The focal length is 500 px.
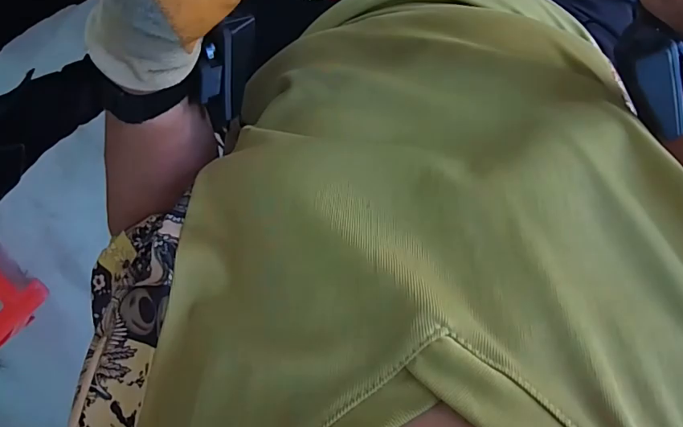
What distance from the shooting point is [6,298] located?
1754 mm

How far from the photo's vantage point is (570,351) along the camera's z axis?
171mm

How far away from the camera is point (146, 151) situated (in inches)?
11.74

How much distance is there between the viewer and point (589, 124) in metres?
0.224

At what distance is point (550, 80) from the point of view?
26.3cm

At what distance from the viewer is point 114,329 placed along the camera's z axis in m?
0.235

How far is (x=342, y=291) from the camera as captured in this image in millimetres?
202

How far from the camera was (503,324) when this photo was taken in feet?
0.602

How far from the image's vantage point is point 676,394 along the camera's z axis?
15.9 centimetres
